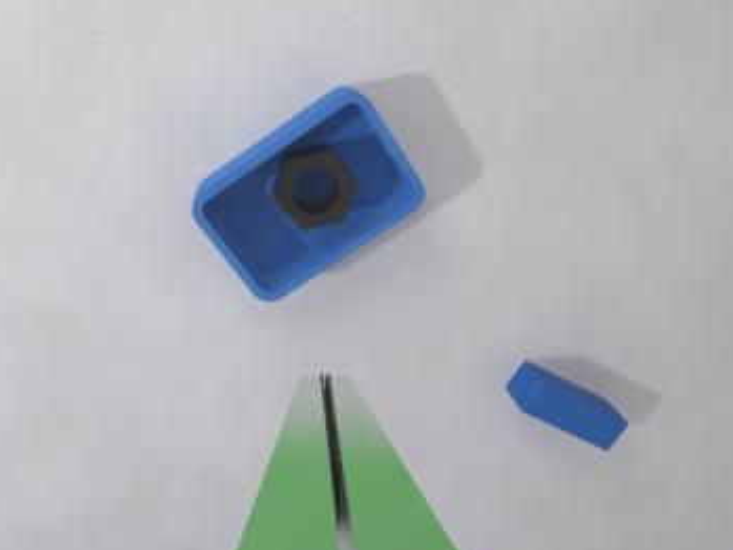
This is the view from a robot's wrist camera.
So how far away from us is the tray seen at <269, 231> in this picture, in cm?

32.8 cm

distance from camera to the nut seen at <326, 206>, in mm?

315 mm

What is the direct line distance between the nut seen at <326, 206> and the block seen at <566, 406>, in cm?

18.8 cm

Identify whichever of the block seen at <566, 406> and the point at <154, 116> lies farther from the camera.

The block seen at <566, 406>

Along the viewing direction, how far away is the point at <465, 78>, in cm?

31.7 cm

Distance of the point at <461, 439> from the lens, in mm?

412 mm

